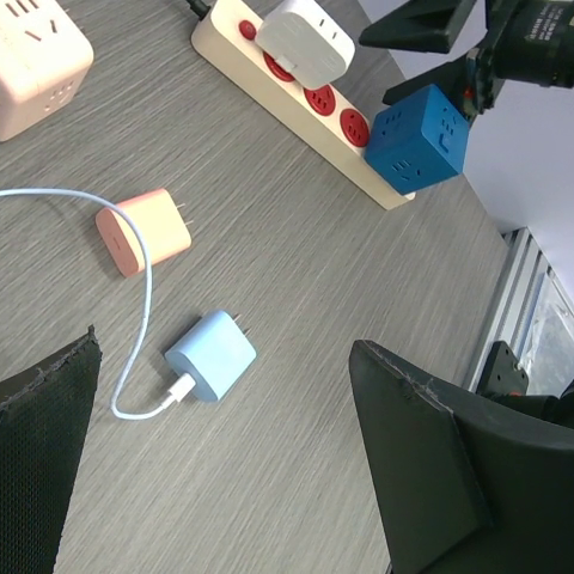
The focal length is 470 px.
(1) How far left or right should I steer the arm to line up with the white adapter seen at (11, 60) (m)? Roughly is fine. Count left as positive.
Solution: +0.10
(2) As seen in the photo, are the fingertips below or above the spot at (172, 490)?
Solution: above
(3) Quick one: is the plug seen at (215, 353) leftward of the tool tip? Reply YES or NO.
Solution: YES
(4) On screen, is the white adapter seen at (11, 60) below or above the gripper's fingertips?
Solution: above
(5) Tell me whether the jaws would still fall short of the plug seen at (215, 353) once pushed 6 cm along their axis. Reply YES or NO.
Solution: YES
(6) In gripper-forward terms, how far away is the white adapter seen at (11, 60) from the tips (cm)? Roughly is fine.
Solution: 15
